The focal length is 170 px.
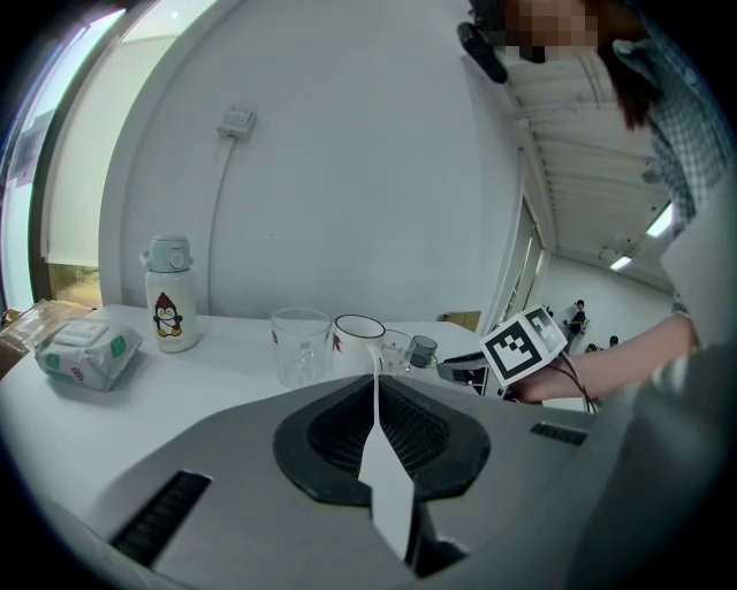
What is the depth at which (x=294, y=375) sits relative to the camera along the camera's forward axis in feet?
0.677

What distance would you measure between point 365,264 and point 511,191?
5.198 feet

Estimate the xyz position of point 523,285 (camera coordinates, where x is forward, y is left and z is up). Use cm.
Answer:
(276.5, -298.3, 15.4)

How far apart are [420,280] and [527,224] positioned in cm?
289.3

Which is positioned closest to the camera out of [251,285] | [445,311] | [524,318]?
[524,318]

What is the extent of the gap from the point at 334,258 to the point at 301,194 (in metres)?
0.219

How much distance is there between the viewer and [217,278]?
0.383 meters

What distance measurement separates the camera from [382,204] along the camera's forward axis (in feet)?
1.890

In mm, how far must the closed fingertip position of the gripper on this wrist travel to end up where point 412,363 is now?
264

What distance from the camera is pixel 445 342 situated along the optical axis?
1.583 feet

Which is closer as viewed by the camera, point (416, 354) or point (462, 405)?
point (462, 405)

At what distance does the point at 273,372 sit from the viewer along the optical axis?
0.782 feet

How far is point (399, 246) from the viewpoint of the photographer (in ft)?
2.174

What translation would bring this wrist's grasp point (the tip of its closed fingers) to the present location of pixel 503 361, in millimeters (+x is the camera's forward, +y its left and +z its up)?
(51, -142, -24)

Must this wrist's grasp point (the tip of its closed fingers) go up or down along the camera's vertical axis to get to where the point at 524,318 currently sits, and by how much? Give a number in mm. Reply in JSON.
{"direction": "up", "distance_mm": 25}

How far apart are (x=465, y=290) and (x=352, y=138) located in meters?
1.021

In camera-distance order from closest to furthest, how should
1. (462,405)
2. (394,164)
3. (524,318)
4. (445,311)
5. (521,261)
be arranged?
(462,405), (524,318), (394,164), (445,311), (521,261)

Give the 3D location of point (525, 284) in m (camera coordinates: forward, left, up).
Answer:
(2.852, -3.148, 0.184)

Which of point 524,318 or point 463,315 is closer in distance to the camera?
point 524,318

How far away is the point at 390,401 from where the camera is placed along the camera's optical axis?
86mm

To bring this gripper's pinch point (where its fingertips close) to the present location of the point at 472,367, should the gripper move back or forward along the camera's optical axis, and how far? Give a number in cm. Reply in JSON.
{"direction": "forward", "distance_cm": 10.3}

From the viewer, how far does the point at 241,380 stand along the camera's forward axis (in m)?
0.200

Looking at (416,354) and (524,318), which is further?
(416,354)

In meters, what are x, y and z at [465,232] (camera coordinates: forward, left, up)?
(0.883, -0.535, 0.345)

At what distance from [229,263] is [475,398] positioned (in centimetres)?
55.7

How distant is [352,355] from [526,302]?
194.34 inches

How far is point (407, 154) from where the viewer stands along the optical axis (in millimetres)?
559
